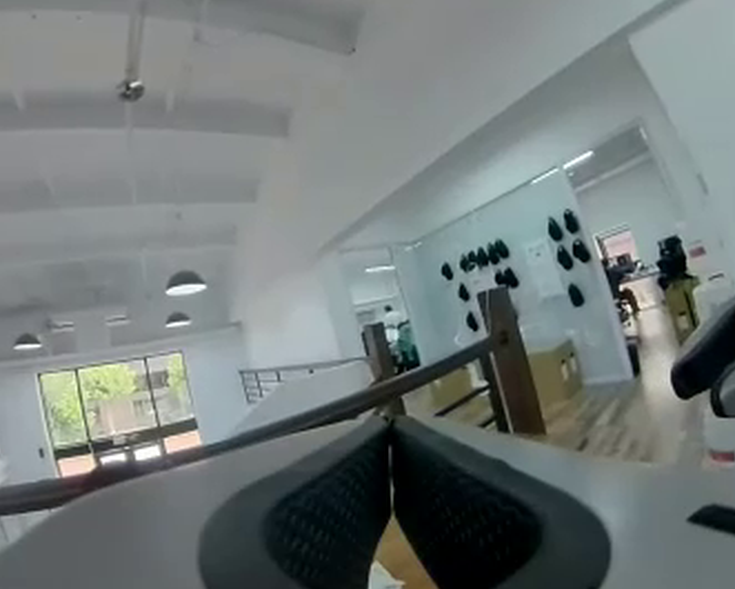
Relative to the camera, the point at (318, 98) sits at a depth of 2.95 meters.
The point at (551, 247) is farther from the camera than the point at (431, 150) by 1.34 meters.
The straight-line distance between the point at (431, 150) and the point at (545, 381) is 2.51 meters.
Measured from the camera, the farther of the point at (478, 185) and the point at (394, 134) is the point at (478, 185).
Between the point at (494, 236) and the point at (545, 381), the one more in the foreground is the point at (545, 381).
